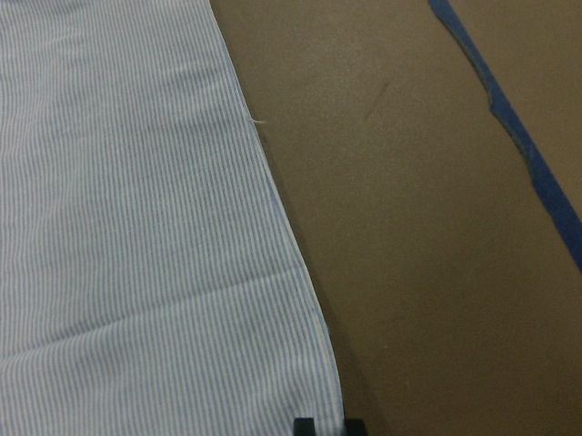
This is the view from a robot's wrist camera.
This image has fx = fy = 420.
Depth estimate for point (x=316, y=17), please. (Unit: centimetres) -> ~23.7 cm.
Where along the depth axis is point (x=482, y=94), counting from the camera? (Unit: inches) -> ~7.9 in.
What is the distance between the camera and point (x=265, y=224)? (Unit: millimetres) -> ~196 mm.
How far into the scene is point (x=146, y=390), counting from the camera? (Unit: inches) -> ~7.1 in.
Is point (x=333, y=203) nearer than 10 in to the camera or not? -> Yes.
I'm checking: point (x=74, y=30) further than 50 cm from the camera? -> No.
